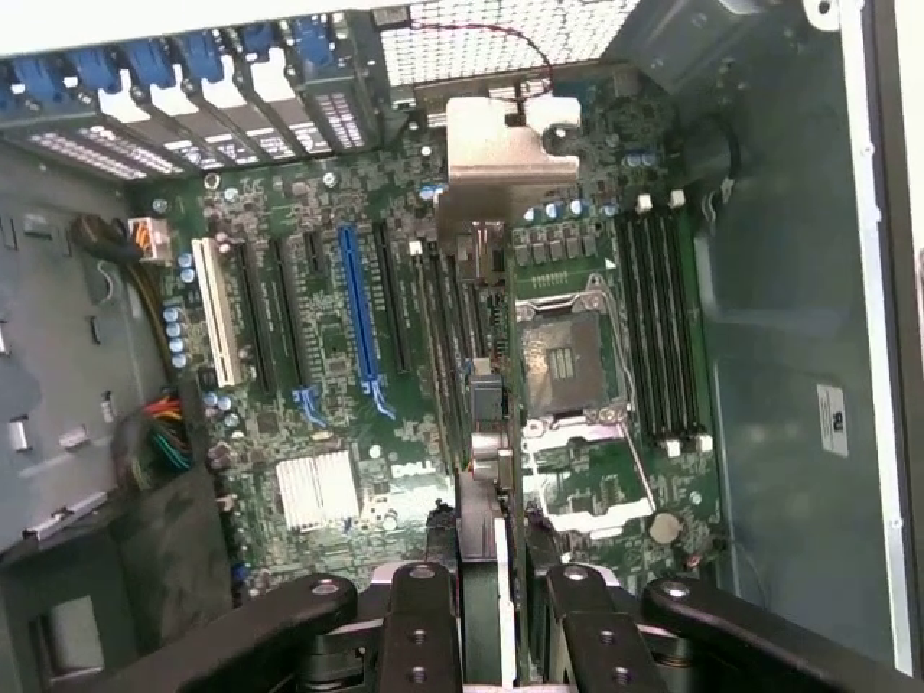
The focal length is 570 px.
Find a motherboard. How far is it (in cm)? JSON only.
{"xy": [341, 352], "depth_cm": 34.2}
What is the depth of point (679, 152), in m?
0.341
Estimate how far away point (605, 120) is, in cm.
33.9
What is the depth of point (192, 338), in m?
0.337
